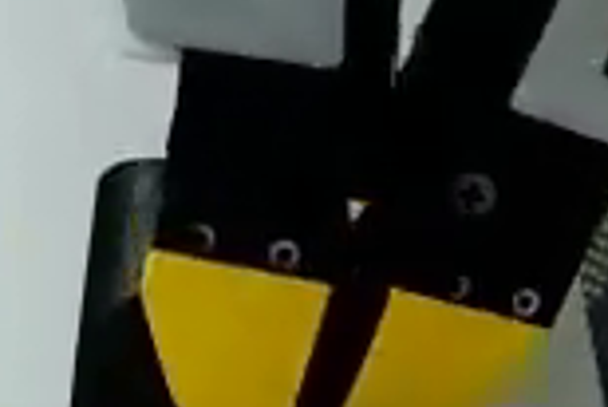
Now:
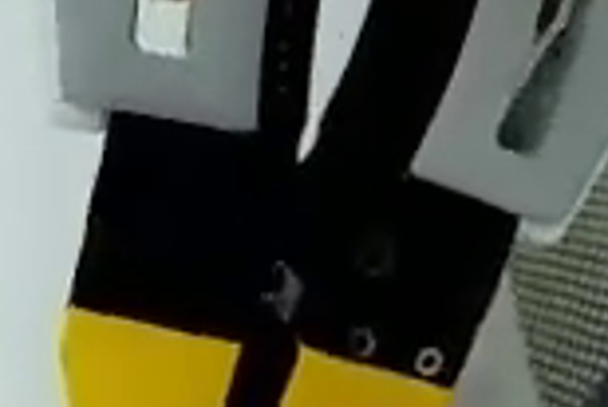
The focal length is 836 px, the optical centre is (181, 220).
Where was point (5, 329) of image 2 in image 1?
[0, 288]
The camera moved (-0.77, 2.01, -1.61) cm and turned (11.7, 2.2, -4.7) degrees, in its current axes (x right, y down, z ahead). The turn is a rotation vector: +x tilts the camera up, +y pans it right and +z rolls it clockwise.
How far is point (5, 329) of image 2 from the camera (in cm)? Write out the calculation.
In image 1: (0, 288)
Lens distortion: small
With the camera's turn undone = (0, 288) rotated by (-11.7, -2.2, 4.7) degrees = (-54, 449)
Parallax in y = 449 - 329 = 120 px
Pixels from centre = 449 - 220 = 229 px
Depth = (focal length * move down - pixels from centre * move ahead) / parallax = (836 * 2.01 - 229 * (-1.61)) / 120 = (1680.36 - (-368.69)) / 120 = 2049.05 / 120 = 17.1 cm
